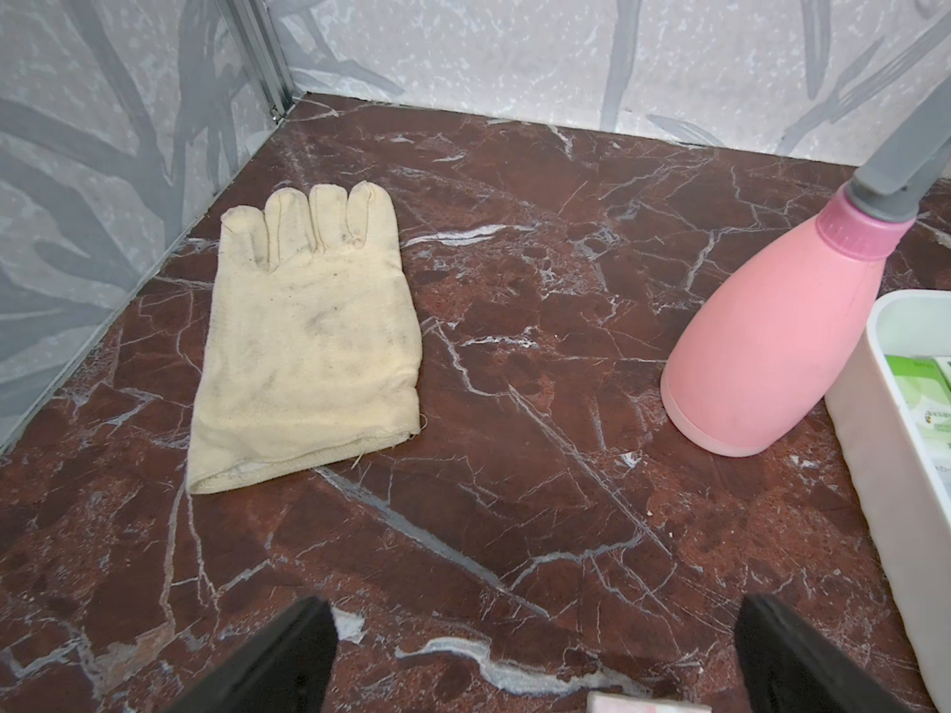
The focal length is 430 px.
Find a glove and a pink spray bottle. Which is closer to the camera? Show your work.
Glove: at (307, 395), depth ≈ 27.2 cm
Pink spray bottle: at (770, 340), depth ≈ 20.6 cm
Comparison: 20.6 < 27.2
Closer: pink spray bottle
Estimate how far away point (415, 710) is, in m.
0.198
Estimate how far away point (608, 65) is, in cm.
45.5
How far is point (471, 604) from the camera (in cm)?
22.2
